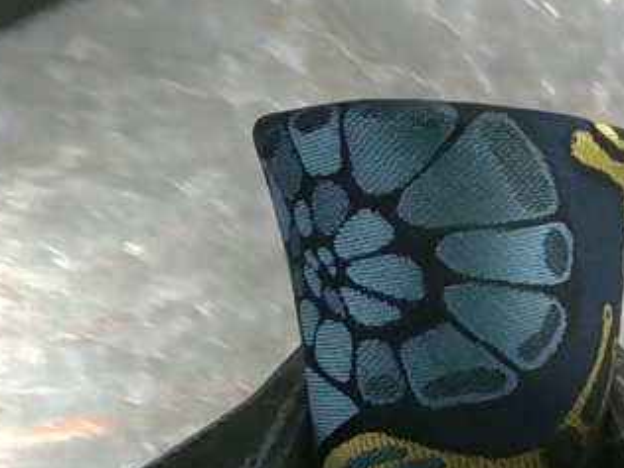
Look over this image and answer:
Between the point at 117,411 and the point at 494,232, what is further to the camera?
the point at 117,411

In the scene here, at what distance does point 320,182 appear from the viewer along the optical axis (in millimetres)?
102

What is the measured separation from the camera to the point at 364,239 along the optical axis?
0.099 metres

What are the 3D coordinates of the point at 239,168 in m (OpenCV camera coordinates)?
(-0.025, -0.024, 0.329)

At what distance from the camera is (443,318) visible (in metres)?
0.097

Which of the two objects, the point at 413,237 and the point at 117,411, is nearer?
the point at 413,237

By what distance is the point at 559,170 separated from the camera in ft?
0.311

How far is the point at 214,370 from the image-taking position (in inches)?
12.94

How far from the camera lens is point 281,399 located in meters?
0.118

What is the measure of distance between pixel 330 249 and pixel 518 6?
275 millimetres

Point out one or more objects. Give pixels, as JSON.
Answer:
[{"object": "rolled navy tie", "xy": [453, 257]}]

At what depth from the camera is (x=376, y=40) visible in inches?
13.25

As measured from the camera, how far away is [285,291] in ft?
1.089

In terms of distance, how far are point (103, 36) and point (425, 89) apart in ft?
0.393

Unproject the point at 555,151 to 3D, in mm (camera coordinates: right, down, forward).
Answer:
(28, -9, 94)

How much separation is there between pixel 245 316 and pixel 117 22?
115mm

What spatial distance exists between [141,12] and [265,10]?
44 millimetres
